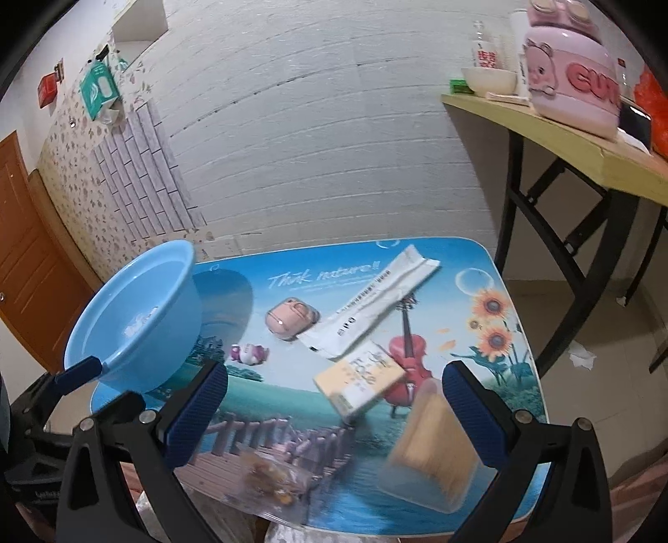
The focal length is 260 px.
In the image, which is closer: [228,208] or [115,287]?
[115,287]

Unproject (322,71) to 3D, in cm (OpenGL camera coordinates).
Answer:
(-3.2, 56.2, -49.1)

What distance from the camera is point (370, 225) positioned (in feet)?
2.67

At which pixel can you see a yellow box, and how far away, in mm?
(359, 382), 191 mm

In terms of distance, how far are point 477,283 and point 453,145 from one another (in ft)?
1.68

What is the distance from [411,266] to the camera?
30.3cm

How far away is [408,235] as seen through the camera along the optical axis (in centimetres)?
81.0

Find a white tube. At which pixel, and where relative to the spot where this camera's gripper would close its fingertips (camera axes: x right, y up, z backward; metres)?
(375,301), offset (0.042, 0.021, -0.137)

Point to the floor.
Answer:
[583,397]

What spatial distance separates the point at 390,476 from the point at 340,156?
2.399ft

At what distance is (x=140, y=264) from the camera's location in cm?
33.7

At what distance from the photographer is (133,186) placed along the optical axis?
830 mm

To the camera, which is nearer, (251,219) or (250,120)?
(250,120)

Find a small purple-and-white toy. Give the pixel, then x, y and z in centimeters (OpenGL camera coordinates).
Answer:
[249,354], at (-8.8, -6.9, -24.4)

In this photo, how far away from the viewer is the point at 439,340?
9.00 inches

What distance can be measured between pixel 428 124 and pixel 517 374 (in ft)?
2.08

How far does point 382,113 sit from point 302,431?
27.56 inches

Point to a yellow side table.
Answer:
(563, 142)

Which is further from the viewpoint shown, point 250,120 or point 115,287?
point 250,120

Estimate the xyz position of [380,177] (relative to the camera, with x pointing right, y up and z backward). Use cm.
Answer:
(13.2, 31.8, -69.0)

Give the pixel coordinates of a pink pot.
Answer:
(572, 88)

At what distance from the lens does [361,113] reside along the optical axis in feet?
1.85

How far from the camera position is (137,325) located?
12.46 inches
